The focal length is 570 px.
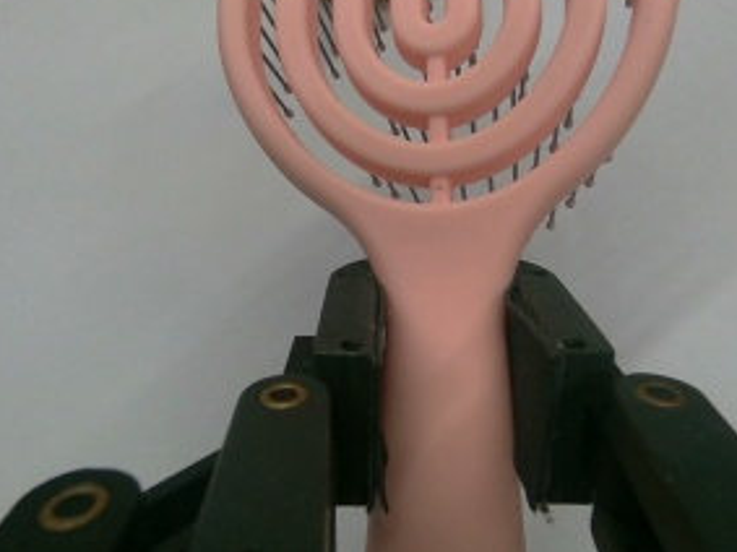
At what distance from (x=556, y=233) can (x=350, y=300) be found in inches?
4.55

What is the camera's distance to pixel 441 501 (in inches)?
3.20

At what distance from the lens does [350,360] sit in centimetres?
7.3

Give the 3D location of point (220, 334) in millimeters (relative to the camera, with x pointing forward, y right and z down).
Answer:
(182, -47, 19)

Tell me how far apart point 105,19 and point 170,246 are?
0.480ft

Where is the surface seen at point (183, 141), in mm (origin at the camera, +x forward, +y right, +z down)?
(226, -74, -53)

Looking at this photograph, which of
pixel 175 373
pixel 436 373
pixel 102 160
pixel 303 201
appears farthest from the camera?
pixel 102 160

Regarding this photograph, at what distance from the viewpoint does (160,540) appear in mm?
65

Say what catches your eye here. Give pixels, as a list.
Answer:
- hairbrush [444,222]

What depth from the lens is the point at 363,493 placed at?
0.254ft

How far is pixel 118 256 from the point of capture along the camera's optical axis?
0.203 meters

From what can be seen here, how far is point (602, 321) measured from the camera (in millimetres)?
166

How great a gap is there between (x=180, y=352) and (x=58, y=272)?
0.202 ft

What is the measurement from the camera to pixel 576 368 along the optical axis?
0.071 meters

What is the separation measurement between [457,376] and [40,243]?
18.5 cm

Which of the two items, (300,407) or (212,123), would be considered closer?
(300,407)

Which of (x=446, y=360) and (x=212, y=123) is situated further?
(x=212, y=123)

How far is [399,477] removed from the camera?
0.278ft
